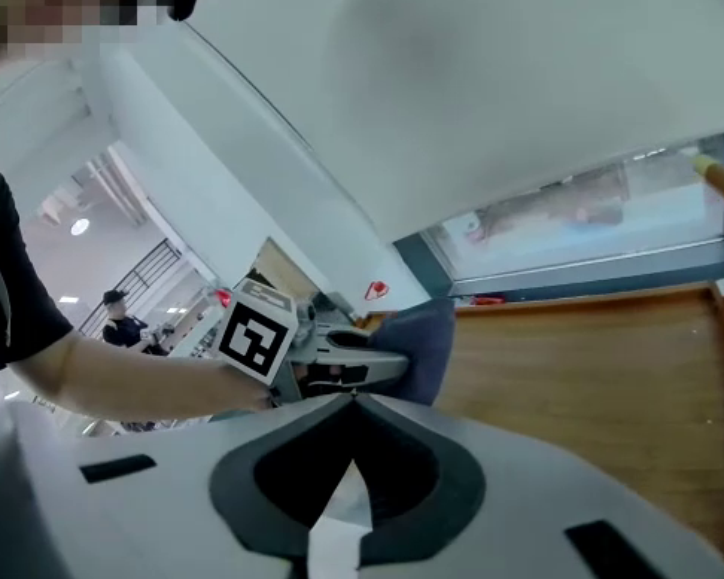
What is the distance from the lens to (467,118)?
31.7 centimetres

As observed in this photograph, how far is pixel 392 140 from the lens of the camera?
1.428ft

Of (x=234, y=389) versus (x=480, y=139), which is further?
(x=480, y=139)

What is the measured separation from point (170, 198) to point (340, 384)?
73.52 inches

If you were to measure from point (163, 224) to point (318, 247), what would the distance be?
6840 mm

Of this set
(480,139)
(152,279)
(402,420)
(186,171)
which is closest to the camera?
(402,420)

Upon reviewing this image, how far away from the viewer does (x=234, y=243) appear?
948 mm

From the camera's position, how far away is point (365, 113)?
0.42 metres

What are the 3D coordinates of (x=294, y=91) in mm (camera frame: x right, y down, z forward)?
(-174, -513, 457)

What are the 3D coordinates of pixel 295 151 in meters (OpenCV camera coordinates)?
(-0.194, -0.407, 0.586)

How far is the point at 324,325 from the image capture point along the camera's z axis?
0.932 feet

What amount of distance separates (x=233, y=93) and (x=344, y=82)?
1.303 feet

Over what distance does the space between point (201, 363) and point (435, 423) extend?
239mm

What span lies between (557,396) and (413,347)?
174mm

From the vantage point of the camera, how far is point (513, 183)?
34.8cm

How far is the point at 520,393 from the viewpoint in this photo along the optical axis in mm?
221

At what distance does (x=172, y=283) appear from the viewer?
5516 millimetres

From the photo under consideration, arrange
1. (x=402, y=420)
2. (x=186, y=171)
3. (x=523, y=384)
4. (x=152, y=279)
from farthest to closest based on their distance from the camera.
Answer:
(x=152, y=279) > (x=186, y=171) > (x=523, y=384) > (x=402, y=420)

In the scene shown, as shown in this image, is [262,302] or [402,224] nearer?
[262,302]

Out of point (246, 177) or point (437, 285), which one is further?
point (437, 285)

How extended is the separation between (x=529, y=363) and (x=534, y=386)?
0.03 metres

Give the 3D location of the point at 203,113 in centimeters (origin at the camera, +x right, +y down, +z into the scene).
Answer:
(-43.8, -48.7, 44.8)

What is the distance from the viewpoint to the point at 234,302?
0.593 feet
